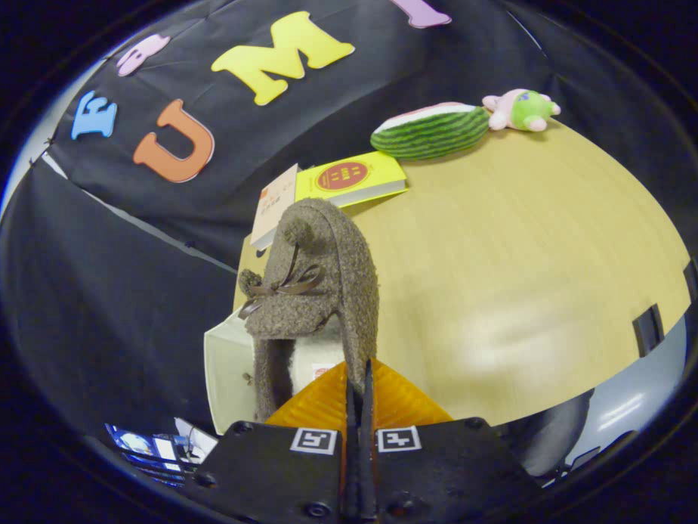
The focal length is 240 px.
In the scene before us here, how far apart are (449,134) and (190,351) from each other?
1.34 m

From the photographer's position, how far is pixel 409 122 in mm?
453

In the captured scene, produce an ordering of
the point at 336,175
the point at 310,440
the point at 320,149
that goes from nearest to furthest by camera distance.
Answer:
the point at 310,440, the point at 336,175, the point at 320,149

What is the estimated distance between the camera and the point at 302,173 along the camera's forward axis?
2.096ft

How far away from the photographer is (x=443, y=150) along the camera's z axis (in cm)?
49.5

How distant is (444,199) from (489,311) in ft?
0.93

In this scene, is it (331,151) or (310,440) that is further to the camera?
(331,151)

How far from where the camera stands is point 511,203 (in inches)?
14.62

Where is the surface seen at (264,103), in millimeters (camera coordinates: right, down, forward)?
(-265, -557, 559)

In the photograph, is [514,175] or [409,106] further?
[409,106]

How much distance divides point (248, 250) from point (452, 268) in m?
0.76

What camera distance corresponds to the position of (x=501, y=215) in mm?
376

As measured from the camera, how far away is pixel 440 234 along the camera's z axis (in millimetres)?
443

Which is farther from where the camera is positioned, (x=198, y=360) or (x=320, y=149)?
(x=198, y=360)

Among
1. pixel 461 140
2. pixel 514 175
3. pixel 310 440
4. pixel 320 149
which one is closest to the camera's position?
pixel 310 440

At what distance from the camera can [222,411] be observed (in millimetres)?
359

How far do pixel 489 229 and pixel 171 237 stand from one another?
47.30 inches

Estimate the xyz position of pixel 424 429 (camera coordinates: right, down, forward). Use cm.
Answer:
(2.7, 7.0, 6.4)

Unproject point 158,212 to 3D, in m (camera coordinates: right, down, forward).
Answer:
(-0.829, -0.243, 0.787)

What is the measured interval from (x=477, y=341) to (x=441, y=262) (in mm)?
172

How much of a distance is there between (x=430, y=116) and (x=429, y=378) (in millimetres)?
596

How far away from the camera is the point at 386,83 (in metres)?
0.54

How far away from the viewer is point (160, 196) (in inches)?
28.67
